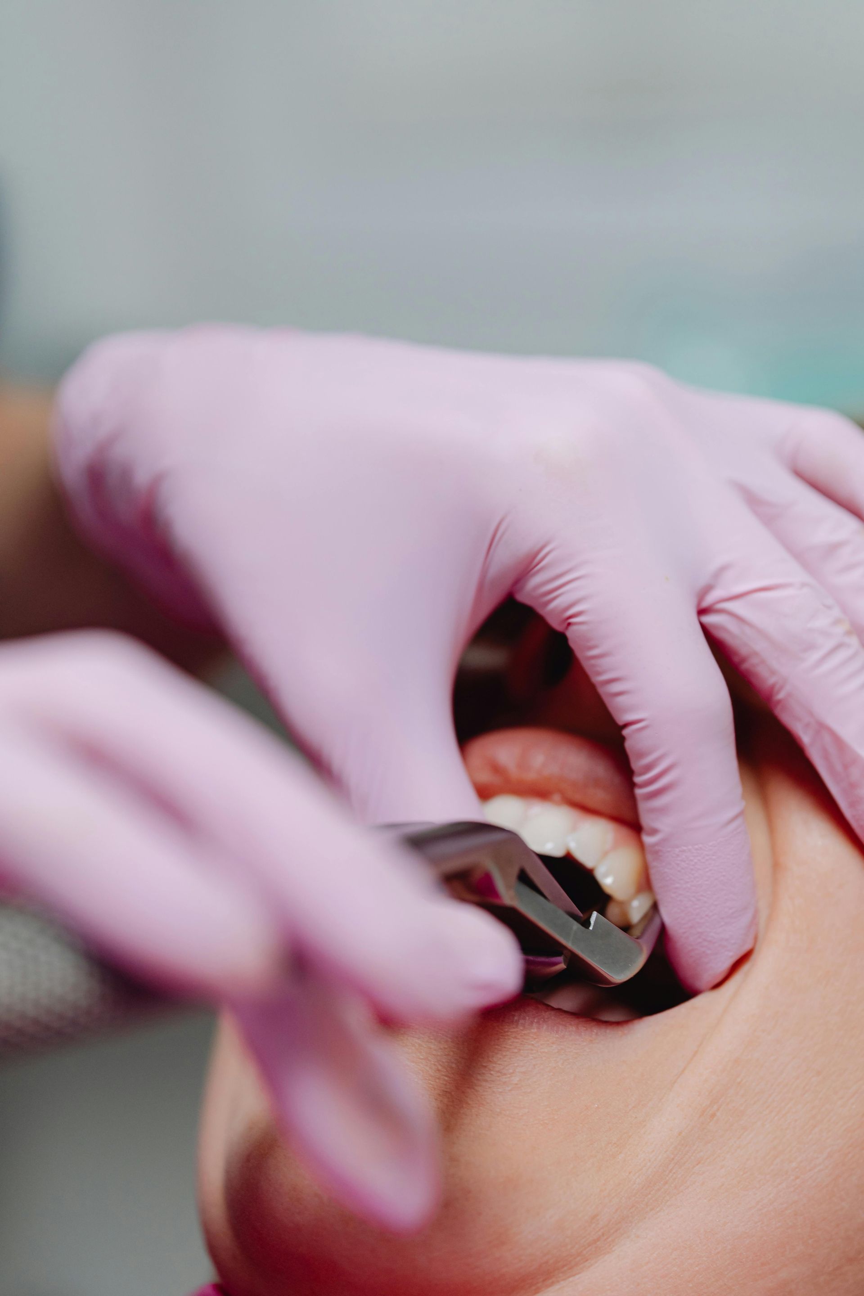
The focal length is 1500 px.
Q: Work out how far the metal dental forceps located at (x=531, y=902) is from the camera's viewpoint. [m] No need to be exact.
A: 0.25 m
